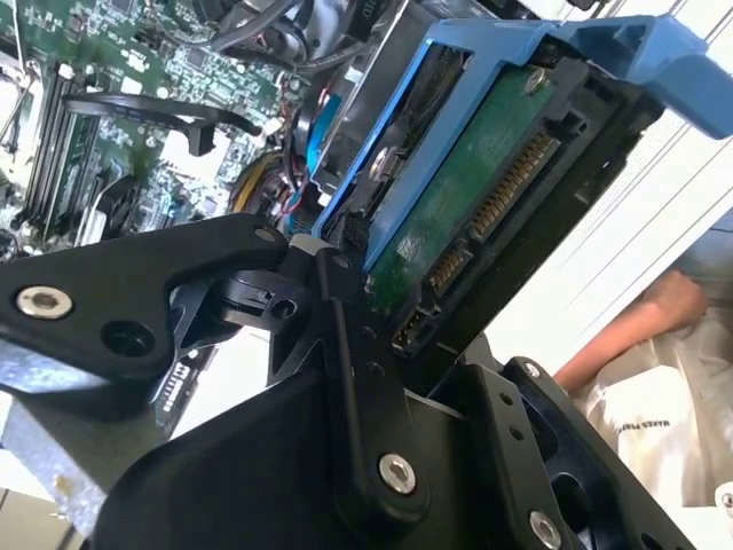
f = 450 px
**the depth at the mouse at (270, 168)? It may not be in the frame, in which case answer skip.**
skip

**Find the depth of the point at (316, 466).**
The point at (316, 466) sits about 6.7 cm away.

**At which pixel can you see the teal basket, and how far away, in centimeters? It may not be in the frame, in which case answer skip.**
skip

